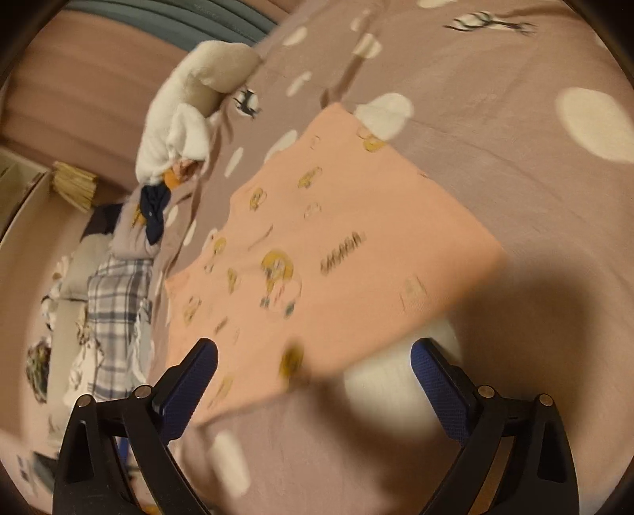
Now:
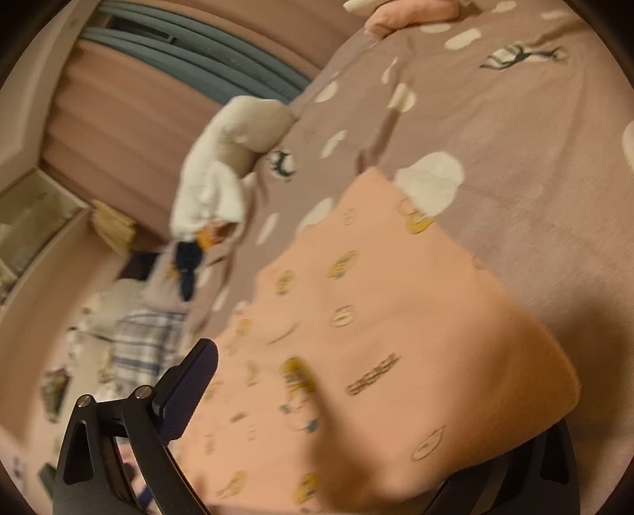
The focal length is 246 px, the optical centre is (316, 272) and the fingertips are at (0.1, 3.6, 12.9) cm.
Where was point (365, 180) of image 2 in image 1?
[329, 112]
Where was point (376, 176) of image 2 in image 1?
[339, 109]
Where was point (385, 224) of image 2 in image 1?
[346, 144]
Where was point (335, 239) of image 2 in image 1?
[302, 162]
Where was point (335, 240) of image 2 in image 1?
[302, 162]
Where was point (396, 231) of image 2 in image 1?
[356, 149]
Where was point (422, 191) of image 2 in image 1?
[377, 122]
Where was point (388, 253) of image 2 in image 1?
[348, 169]
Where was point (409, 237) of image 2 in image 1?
[366, 153]
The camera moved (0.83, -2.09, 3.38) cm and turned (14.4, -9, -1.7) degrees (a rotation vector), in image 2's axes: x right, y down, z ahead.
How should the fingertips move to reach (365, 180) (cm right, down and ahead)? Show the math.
Match in image 1: (329, 112)
Lens distortion: too large to triangulate
Estimated depth ≈ 20.2 cm
Right of the camera ≈ 4.3 cm
Down from the camera ≈ -8.1 cm
From the fingertips = (right, down, depth) - fingertips = (4.3, -8.1, 20.2) - (0.1, 3.6, 12.9) = (4.2, -11.7, 7.3) cm
If I closed now, would that point be between the fingertips? no
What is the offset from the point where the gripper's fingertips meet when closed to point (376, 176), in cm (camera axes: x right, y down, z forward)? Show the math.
Match in image 1: (339, 109)
Lens distortion: too large to triangulate
Estimated depth ≈ 19.4 cm
Right of the camera ≈ 5.1 cm
Down from the camera ≈ -8.2 cm
From the fingertips = (right, down, depth) - fingertips = (5.1, -8.2, 19.4) - (0.1, 3.6, 12.9) = (5.0, -11.8, 6.5) cm
If I closed now, would that point be between the fingertips? no
